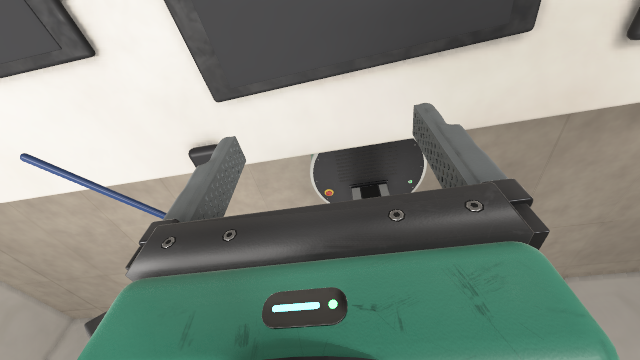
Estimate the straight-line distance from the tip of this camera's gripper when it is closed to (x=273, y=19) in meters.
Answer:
0.345

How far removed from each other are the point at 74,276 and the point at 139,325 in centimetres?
341.4

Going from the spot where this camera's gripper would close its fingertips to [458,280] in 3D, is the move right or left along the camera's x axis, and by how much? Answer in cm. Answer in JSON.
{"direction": "right", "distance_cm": 2.7}

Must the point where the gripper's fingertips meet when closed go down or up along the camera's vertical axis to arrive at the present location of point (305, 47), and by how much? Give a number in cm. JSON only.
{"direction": "up", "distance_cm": 19.8}

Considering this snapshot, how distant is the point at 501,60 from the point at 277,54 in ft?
1.338

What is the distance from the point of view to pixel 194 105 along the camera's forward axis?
0.524 metres

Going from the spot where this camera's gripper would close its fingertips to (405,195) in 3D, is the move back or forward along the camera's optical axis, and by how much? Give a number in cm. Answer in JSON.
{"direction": "back", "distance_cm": 8.5}

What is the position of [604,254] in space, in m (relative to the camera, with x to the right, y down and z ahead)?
(2.397, 0.628, 2.133)

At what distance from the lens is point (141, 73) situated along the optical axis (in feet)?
1.587

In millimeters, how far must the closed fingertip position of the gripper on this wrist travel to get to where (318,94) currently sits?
373

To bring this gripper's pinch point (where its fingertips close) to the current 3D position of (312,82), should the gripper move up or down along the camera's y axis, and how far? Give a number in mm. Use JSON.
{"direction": "up", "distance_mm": 161}

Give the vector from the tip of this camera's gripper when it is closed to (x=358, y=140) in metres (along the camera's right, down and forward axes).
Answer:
(0.085, -0.061, 0.412)

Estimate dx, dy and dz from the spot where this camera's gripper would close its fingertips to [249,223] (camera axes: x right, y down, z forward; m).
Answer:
(-0.025, 0.043, -0.082)

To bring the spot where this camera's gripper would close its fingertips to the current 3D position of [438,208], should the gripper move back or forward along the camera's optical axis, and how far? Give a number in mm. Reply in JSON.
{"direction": "back", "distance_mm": 92}

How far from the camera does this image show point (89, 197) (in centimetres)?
175.0

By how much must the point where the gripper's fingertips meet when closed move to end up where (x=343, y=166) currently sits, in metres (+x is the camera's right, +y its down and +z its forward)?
(0.112, -0.036, 1.066)

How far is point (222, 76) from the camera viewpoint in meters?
0.469

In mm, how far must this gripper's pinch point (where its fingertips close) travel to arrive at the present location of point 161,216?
332

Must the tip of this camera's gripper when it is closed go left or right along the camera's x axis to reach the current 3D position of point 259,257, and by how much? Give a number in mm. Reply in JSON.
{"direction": "left", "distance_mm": 19}

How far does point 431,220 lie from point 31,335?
14.114 feet
